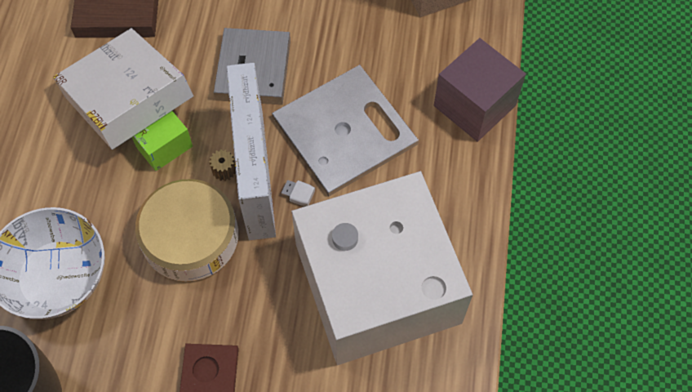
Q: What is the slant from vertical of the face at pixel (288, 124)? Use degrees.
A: 90
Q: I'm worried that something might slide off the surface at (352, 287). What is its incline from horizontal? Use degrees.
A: 0
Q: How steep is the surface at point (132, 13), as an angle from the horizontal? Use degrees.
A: 0
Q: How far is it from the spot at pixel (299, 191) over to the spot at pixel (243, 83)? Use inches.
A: 4.3
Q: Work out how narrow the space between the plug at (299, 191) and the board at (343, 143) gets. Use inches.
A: 0.3
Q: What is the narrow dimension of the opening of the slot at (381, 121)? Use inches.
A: 0.6
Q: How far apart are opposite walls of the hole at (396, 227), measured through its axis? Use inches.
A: 0.4
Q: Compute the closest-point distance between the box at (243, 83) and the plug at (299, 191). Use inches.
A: 0.4
